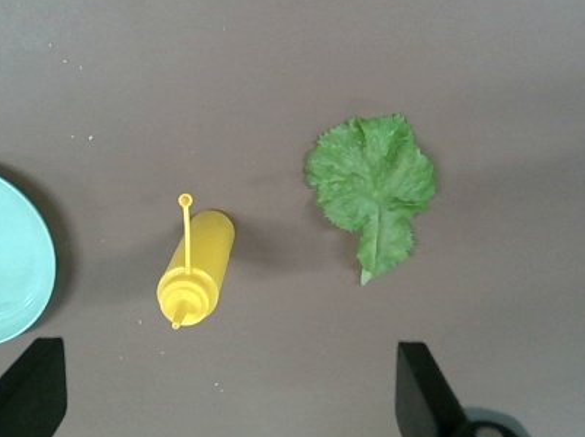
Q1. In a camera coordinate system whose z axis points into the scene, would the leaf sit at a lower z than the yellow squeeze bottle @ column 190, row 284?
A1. no

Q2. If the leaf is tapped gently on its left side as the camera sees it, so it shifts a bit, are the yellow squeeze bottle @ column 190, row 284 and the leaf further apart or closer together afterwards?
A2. further apart

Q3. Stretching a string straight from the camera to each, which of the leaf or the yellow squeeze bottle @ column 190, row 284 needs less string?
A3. the yellow squeeze bottle

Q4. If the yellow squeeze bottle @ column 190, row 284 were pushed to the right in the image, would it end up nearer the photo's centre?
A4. yes

